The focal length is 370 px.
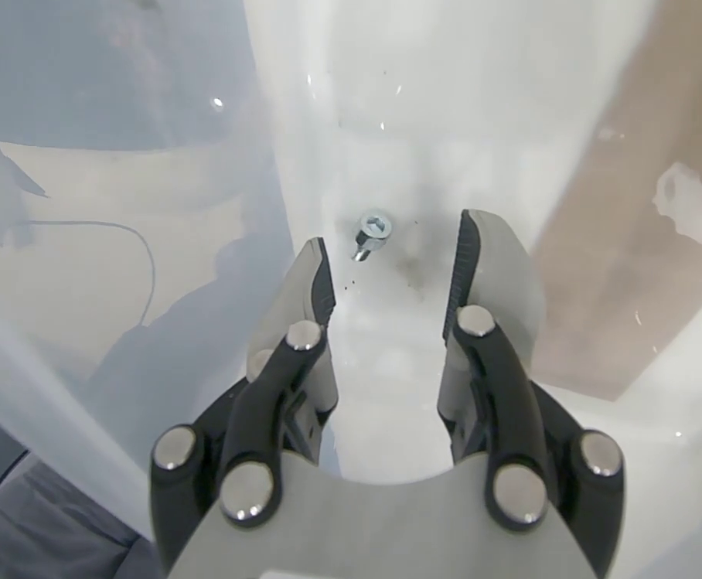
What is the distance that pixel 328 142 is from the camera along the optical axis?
11.4cm

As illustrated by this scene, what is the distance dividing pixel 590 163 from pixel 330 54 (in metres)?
0.080

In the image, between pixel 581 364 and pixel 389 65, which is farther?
pixel 581 364

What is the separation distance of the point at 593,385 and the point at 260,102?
0.572ft

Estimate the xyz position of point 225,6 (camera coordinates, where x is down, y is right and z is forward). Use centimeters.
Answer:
(-7.5, -3.3, 9.0)

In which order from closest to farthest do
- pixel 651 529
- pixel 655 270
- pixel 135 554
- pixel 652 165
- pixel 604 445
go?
1. pixel 604 445
2. pixel 652 165
3. pixel 655 270
4. pixel 651 529
5. pixel 135 554

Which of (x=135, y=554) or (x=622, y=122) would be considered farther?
(x=135, y=554)

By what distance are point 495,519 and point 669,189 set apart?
100 mm

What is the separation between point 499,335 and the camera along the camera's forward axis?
0.265 ft

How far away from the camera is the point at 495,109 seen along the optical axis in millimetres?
93

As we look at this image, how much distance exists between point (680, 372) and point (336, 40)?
177 millimetres

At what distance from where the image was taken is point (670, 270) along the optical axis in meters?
0.111

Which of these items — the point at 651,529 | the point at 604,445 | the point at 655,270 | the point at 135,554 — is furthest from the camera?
the point at 135,554

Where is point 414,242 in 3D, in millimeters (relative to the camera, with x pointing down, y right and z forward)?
(-17, 25, 132)

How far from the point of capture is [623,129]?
0.287 feet

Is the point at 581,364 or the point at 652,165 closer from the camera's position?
the point at 652,165

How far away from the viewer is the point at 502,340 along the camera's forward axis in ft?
0.262

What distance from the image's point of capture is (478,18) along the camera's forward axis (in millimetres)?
80

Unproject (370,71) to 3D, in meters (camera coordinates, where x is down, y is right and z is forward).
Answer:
(-0.060, 0.006, 0.095)

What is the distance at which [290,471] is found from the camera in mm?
68

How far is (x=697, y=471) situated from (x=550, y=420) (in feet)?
0.634

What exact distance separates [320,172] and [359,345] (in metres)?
0.092

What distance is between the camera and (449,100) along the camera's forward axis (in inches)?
3.74
